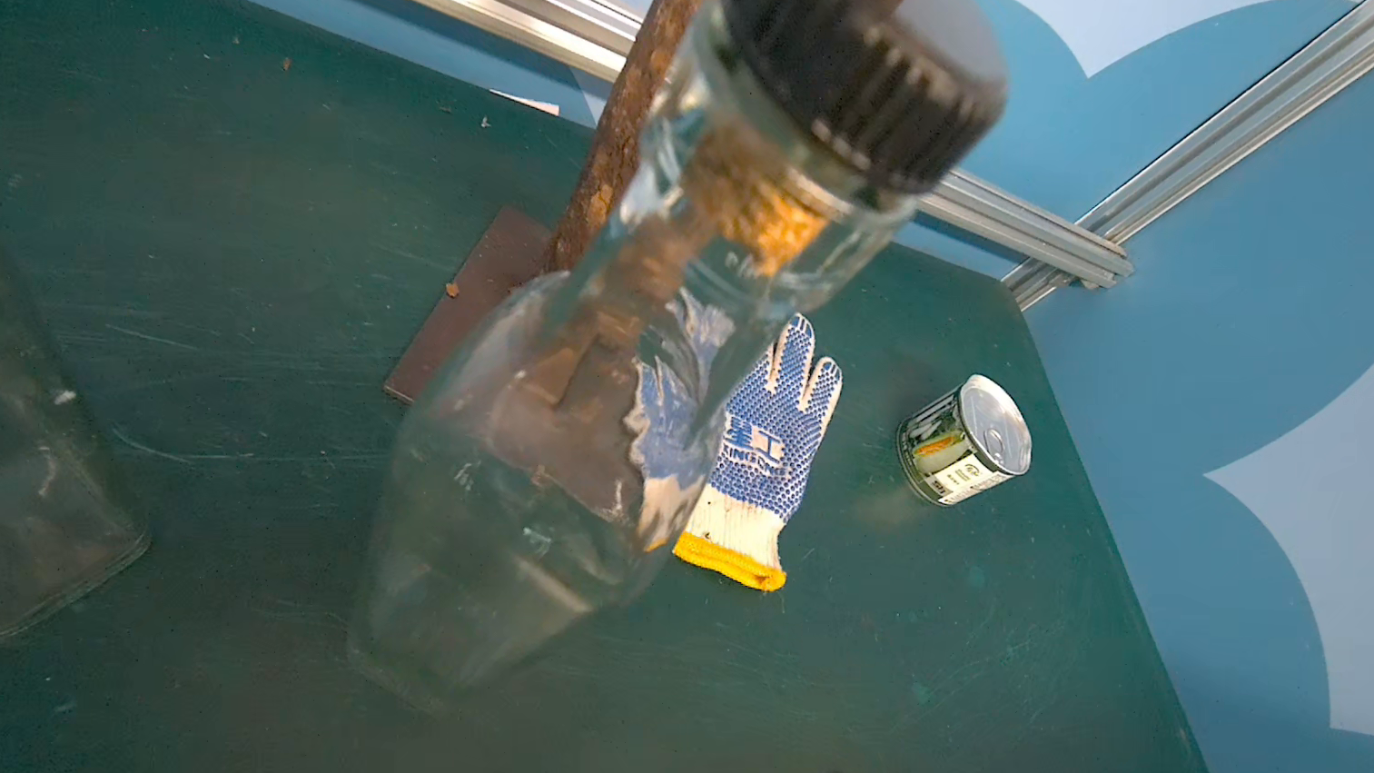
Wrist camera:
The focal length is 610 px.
Edge to edge, the small tin can near (966,436) spans 9.1 centimetres.
The black cap near (815,13) lies at roughly 4.9 centimetres from the camera.
